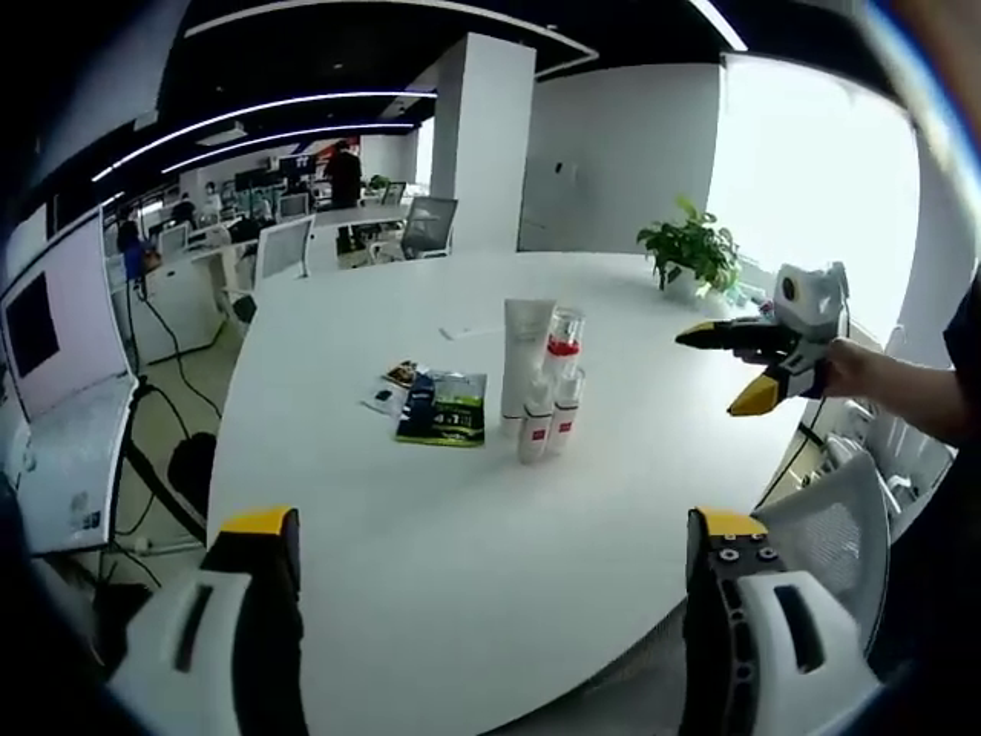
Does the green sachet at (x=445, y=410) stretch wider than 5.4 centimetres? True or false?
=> true
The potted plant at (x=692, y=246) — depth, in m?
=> 0.868 metres
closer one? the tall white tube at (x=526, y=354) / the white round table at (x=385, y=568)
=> the white round table
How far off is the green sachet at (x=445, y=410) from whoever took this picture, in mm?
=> 452 millimetres
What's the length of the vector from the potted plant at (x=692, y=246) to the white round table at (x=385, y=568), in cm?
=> 113.6 centimetres
